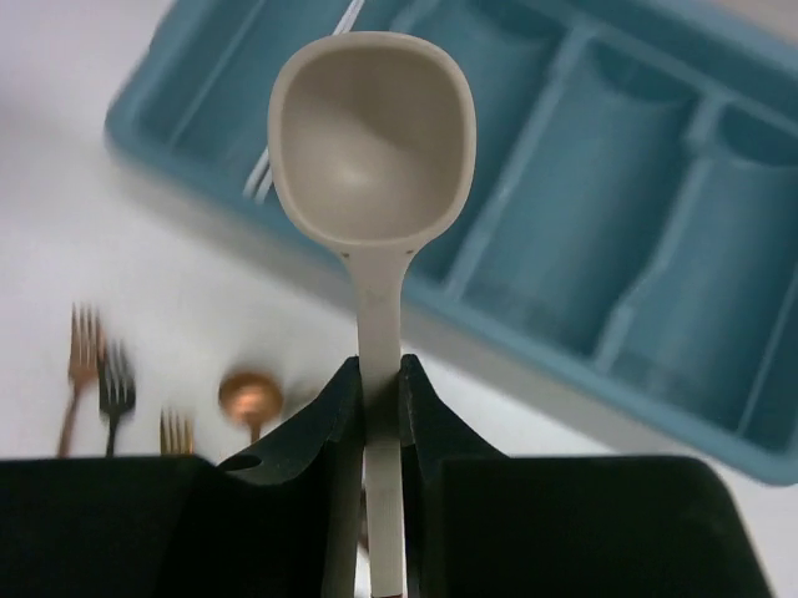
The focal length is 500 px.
Turn the picture a quarter turn counterclockwise: would the white spoon @ column 372, row 118 be above or below the brown spoon @ column 251, row 398? Answer: above
If this photo were flipped left-to-right, on which side would the brown spoon @ column 251, row 398 appear, right or left? Answer: right
